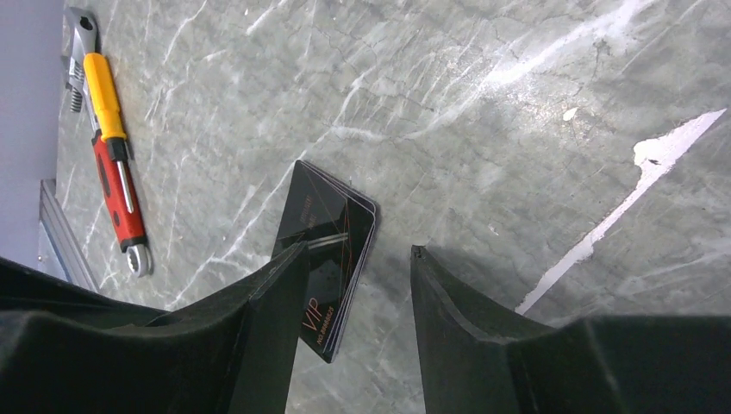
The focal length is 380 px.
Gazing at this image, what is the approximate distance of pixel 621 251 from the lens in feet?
0.36

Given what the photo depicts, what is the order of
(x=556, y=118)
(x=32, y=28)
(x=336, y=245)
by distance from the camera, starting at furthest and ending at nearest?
1. (x=32, y=28)
2. (x=336, y=245)
3. (x=556, y=118)

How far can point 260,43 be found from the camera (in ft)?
0.65

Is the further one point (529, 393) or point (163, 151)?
point (163, 151)

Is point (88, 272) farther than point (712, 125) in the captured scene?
Yes

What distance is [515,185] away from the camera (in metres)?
0.13

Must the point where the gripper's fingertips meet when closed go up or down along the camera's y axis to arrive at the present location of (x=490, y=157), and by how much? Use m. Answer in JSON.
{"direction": "up", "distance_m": 0.035}

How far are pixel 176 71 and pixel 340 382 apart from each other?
0.755 feet

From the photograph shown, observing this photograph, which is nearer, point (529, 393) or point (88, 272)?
point (529, 393)

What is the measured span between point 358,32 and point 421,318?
11.9 centimetres

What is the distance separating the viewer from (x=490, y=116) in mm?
129

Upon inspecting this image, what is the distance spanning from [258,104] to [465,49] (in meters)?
0.12

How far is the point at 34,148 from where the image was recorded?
48.8 cm

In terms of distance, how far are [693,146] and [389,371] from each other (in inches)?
5.55

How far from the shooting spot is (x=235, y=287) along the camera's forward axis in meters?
0.10

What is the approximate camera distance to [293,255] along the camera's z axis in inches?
5.02

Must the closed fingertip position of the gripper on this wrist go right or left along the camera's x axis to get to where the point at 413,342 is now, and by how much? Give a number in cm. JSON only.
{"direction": "right", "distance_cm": 2.3}

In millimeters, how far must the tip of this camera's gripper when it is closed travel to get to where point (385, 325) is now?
43

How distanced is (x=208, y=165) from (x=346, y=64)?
0.13m

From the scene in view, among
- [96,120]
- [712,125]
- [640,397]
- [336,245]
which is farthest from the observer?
[96,120]

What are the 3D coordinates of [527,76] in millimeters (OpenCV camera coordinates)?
(50, -41, 119)

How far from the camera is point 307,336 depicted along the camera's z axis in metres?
0.20

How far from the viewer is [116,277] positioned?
391 millimetres

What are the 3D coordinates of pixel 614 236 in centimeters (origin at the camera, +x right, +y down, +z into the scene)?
(7.2, 0.9, 11.0)

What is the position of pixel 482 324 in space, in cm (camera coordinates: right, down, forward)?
(2.1, 2.3, 7.2)

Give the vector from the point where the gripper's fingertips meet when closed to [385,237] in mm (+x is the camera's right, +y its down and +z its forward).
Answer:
(12, -5, 14)
